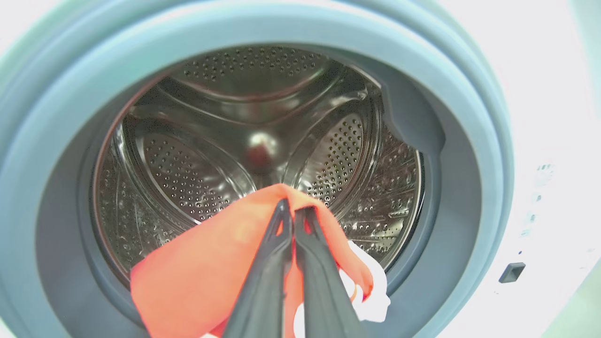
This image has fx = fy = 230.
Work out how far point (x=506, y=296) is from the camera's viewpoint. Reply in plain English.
From where the picture was taken, point (x=506, y=296) is about 17.8 cm away.
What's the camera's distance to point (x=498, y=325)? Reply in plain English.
Relative to the camera, point (x=498, y=325) sits at a depth of 19.1 cm.
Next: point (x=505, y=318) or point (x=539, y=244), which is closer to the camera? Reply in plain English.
Looking at point (x=505, y=318) and point (x=539, y=244), what sits nearer the lens is point (x=539, y=244).
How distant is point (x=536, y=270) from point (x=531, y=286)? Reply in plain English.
Taking depth into account, point (x=531, y=286) and point (x=536, y=270) are 1.8 cm apart.
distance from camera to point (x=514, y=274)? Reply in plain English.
Along the camera's viewing axis, point (x=514, y=274) is 17.2 cm out.
